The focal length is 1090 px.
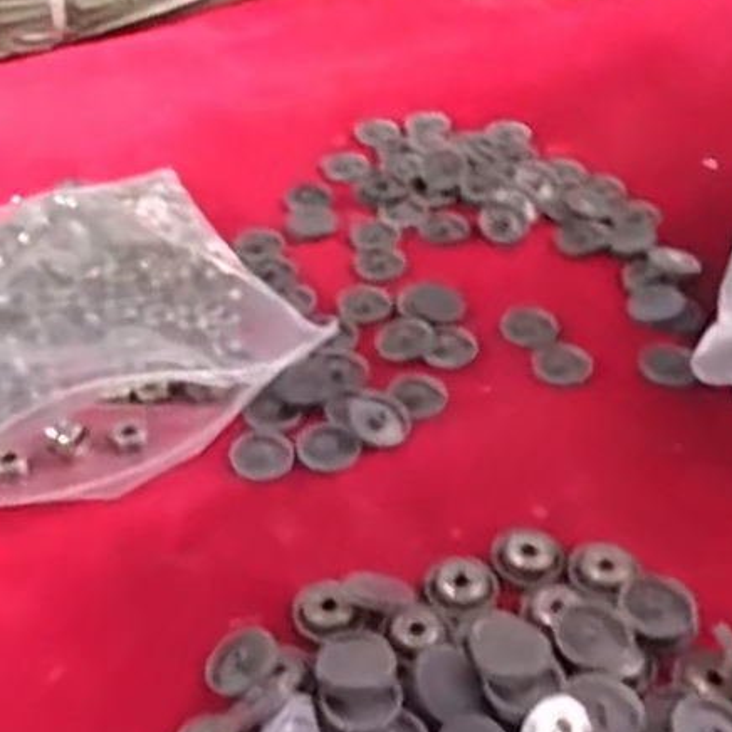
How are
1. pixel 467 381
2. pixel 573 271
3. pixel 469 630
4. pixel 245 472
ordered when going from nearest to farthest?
pixel 469 630 < pixel 245 472 < pixel 467 381 < pixel 573 271

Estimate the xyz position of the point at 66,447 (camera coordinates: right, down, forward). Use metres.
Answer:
(-0.164, 0.045, 0.585)

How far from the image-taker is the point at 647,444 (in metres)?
0.620

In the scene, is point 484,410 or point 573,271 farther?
point 573,271

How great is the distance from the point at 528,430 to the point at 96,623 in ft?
0.872

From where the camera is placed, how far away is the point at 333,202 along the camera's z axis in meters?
0.799

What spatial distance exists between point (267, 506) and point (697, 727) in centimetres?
22.9

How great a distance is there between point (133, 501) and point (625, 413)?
0.282 meters

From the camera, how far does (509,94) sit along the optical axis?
3.220 feet

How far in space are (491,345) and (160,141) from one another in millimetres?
392

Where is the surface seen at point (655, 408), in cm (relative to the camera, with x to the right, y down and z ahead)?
(16.4, 2.5, 63.9)

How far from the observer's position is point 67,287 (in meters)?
0.691

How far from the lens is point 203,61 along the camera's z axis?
3.311 feet

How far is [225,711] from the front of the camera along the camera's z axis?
46.2cm

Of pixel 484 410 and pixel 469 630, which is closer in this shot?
pixel 469 630

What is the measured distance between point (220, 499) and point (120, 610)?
8.7cm

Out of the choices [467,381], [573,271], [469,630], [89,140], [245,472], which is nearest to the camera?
[469,630]

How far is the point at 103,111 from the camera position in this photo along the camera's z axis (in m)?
0.936

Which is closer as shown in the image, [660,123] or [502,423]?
[502,423]

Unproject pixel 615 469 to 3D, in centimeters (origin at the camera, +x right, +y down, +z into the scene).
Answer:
(13.5, 5.6, 60.7)

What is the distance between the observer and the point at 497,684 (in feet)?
1.543

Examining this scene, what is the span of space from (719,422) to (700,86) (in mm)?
465

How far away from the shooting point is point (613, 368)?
0.662 meters
